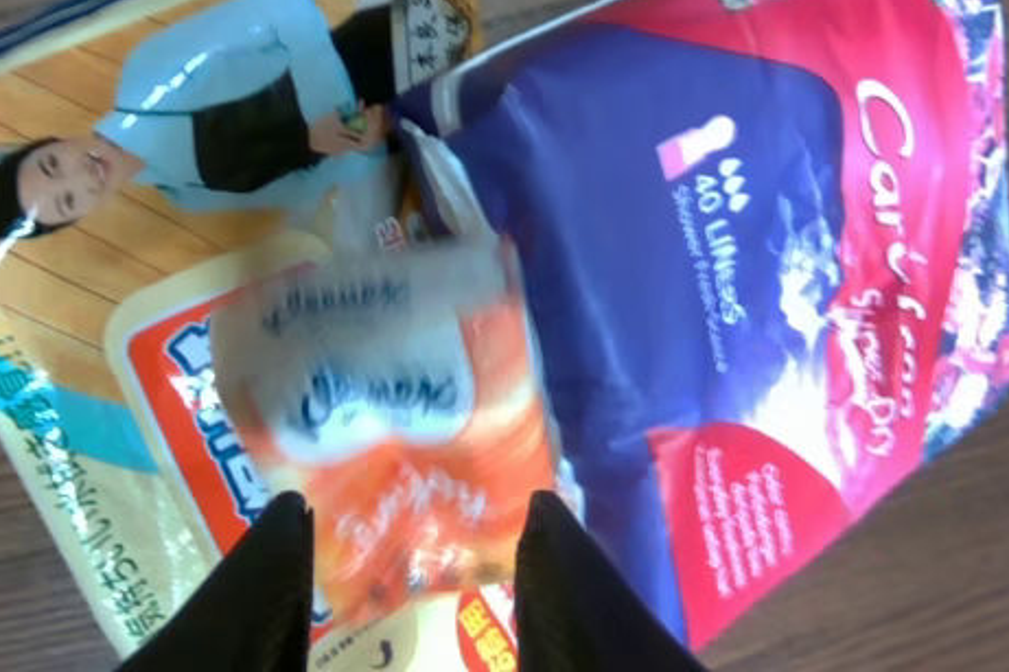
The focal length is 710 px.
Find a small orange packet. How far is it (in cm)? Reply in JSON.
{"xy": [375, 355], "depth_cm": 11.9}
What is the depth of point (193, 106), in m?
0.13
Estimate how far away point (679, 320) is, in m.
0.12
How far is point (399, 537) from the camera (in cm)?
13.0
